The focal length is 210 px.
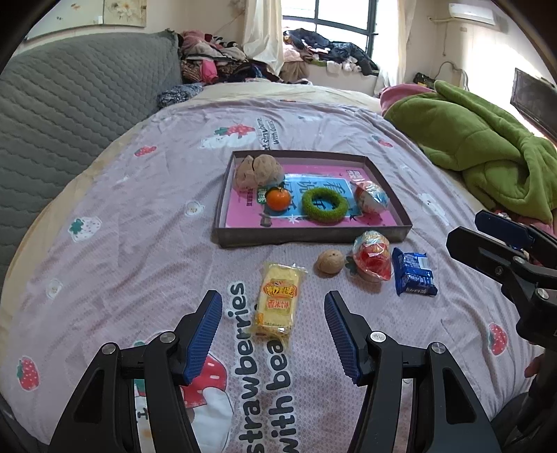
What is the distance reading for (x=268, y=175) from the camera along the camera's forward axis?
350 millimetres

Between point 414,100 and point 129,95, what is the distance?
4.067 ft

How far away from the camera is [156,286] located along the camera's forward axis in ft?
0.779

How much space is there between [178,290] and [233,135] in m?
0.451

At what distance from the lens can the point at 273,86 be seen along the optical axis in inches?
46.78

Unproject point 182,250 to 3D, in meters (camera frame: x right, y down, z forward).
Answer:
(-0.127, 0.016, 0.277)

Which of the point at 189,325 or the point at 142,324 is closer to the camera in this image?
the point at 189,325

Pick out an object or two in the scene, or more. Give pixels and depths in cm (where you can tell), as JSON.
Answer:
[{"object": "yellow snack pack", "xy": [278, 299], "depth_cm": 21.5}, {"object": "shiny egg", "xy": [371, 196], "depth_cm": 30.9}, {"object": "bed", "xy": [115, 251], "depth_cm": 26.5}, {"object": "green ring", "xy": [324, 204]}]

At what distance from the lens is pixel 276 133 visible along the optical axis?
1.793 feet

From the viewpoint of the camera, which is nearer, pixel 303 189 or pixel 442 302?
pixel 442 302

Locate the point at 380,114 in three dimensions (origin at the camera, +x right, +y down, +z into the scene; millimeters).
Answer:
(483, -571, 777)

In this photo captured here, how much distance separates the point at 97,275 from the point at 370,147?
68.6 cm

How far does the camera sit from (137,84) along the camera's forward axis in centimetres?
71.5

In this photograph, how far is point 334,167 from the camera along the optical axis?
1.445ft

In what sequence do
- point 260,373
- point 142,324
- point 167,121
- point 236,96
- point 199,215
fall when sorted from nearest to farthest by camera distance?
point 260,373 < point 142,324 < point 199,215 < point 167,121 < point 236,96

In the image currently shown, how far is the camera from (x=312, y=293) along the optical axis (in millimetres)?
242

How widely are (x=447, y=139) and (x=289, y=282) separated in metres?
0.730

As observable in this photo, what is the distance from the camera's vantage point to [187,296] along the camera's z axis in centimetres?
23.4
